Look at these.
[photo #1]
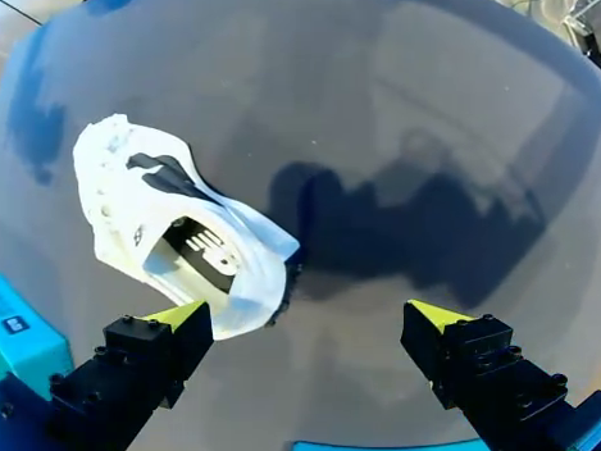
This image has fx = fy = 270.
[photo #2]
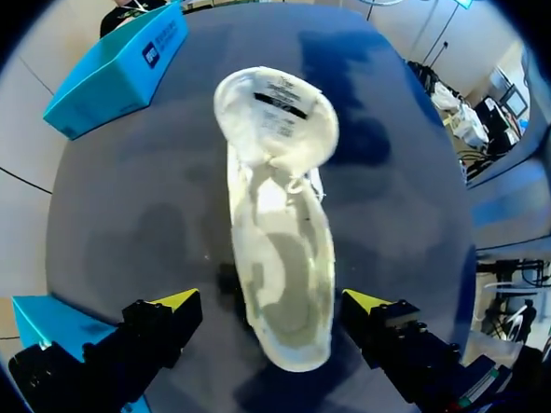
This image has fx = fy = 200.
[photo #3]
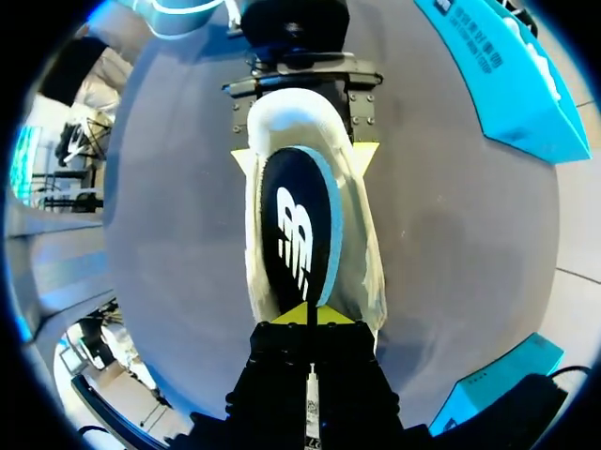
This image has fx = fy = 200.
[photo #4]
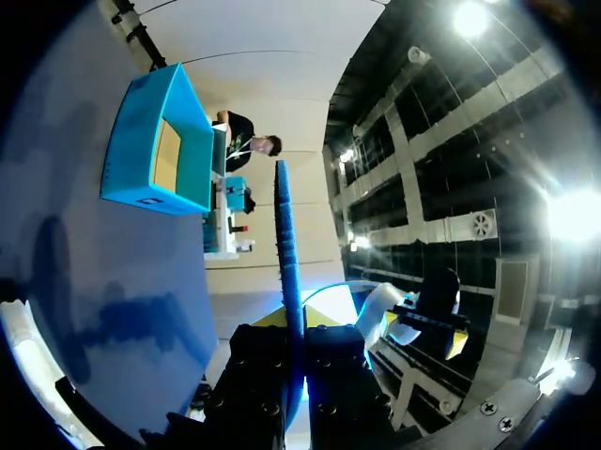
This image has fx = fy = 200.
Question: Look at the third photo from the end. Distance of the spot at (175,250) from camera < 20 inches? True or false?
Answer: True.

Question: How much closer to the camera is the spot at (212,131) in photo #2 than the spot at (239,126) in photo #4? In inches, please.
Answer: 51.6 inches.

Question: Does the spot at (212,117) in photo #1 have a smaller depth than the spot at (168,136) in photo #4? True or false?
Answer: True.

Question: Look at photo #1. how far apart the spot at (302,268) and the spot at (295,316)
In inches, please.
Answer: 2.0 inches.

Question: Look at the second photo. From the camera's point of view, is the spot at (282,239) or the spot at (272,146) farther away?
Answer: The spot at (282,239).

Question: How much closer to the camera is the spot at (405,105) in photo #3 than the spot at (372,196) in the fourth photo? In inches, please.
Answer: 189.5 inches.

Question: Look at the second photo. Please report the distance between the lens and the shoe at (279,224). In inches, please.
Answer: 9.1 inches.

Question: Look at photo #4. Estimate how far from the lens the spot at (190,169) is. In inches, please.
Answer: 23.6 inches.

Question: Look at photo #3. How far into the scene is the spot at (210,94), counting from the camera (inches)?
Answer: 7.3 inches.

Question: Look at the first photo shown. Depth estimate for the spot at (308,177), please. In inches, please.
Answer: 9.9 inches.

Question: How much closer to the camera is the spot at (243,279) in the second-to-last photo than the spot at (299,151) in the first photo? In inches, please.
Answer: 1.8 inches.

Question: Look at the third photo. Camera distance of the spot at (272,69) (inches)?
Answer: 4.4 inches.

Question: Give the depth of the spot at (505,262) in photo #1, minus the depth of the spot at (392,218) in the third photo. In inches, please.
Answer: 1.7 inches.

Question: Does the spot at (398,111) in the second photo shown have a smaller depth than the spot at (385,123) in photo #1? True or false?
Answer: False.

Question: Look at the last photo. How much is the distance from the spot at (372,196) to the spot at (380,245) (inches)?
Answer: 51.6 inches.

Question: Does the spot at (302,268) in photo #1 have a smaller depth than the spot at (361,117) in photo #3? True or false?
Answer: False.

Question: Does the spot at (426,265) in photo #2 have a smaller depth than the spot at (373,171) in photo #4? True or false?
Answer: True.

